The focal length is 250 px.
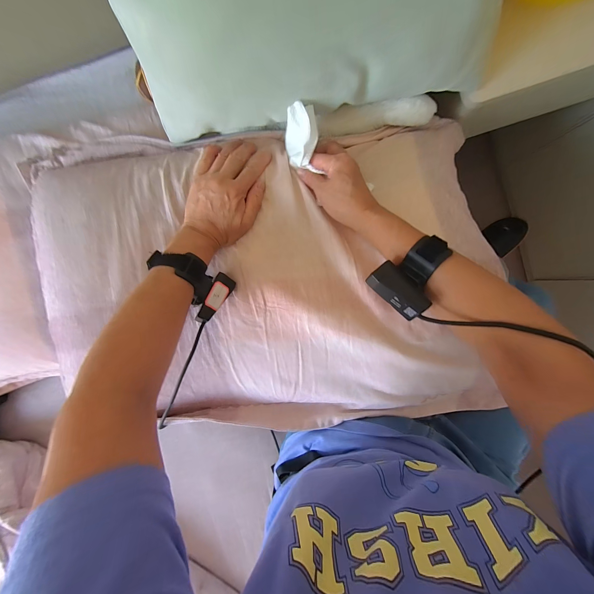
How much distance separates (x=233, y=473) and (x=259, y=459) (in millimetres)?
67

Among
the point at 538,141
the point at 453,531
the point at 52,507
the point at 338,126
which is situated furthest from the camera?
the point at 538,141

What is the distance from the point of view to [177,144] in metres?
0.389

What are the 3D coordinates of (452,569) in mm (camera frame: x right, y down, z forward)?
(101, 178, 165)

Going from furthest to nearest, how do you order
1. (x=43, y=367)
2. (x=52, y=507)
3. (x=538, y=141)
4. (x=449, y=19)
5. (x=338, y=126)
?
(x=538, y=141)
(x=43, y=367)
(x=338, y=126)
(x=449, y=19)
(x=52, y=507)

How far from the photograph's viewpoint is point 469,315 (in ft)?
0.866

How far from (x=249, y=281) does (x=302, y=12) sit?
0.289 metres

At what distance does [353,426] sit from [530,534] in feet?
0.735

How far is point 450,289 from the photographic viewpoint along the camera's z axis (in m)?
0.272

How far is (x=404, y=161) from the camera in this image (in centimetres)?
38.0

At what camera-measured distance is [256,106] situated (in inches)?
12.26

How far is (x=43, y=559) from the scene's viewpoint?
0.131 m

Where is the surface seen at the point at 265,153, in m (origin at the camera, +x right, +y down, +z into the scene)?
(-0.047, -0.211, 0.370)

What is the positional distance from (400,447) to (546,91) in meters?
0.999

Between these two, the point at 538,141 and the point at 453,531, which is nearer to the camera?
the point at 453,531

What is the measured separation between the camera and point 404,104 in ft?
1.218

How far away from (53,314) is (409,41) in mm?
575

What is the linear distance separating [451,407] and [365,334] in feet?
0.694

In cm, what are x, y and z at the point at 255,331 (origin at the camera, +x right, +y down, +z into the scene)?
(-6.1, 5.1, 37.3)

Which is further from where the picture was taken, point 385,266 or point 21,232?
point 21,232

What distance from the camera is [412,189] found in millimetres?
368

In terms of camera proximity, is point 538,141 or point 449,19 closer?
point 449,19

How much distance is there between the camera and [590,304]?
734mm
